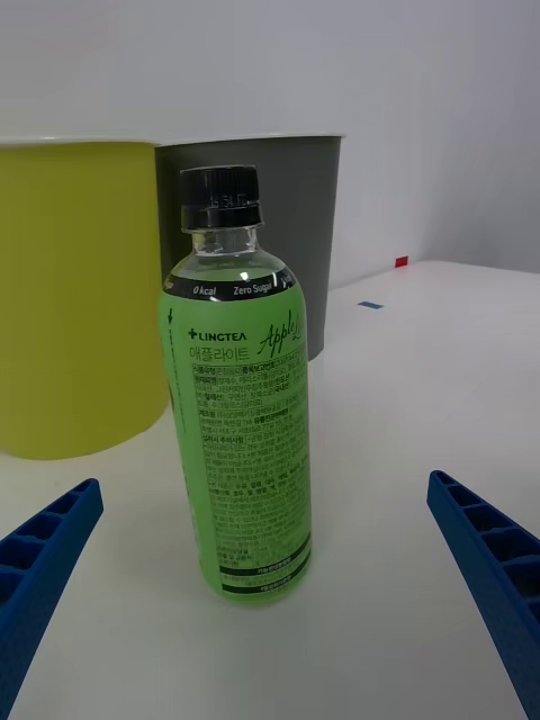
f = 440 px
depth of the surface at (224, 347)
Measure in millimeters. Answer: 165
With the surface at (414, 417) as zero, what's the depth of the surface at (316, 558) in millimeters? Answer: -134
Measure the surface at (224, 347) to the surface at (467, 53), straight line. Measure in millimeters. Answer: 916
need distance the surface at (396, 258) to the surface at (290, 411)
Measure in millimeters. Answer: 754
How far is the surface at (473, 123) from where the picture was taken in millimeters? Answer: 872
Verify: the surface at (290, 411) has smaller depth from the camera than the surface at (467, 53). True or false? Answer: true
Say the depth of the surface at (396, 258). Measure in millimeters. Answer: 865
